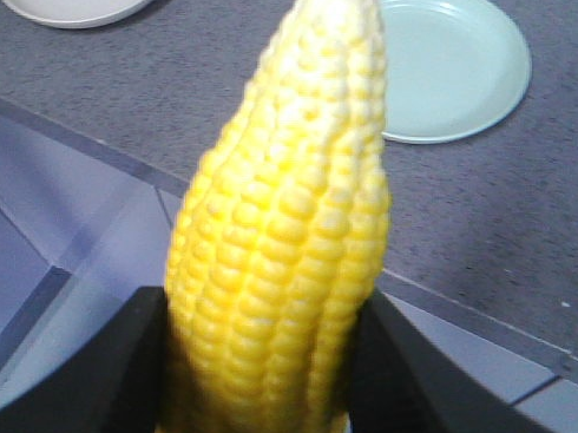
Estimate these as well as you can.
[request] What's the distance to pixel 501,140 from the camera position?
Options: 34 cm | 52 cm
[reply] 52 cm
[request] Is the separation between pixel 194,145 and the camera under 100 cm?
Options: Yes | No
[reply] Yes
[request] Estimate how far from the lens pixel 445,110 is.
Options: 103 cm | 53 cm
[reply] 53 cm
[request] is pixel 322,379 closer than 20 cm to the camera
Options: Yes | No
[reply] Yes
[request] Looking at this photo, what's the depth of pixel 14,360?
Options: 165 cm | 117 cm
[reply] 117 cm
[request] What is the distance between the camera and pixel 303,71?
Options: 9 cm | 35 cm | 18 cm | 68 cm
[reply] 9 cm
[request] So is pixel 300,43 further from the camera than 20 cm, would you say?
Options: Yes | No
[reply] No
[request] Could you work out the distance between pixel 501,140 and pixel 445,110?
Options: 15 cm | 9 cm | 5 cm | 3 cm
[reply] 5 cm
